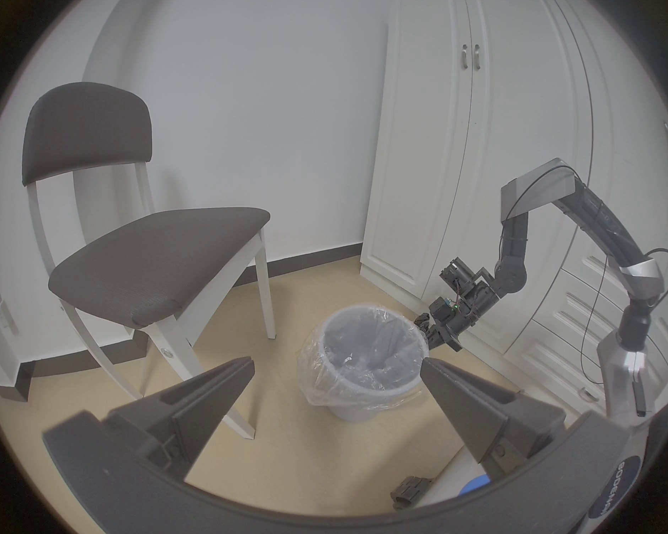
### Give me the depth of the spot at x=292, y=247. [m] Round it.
approximately 0.97 meters

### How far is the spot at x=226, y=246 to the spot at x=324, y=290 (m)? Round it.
approximately 0.69 meters

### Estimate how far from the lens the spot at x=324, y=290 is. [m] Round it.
approximately 0.90 meters

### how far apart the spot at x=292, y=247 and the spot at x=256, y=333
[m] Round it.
approximately 0.49 meters

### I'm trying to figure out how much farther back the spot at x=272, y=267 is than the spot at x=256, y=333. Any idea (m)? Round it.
approximately 0.32 meters

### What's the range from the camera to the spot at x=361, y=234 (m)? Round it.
approximately 1.24 meters

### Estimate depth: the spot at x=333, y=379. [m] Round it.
approximately 0.27 meters

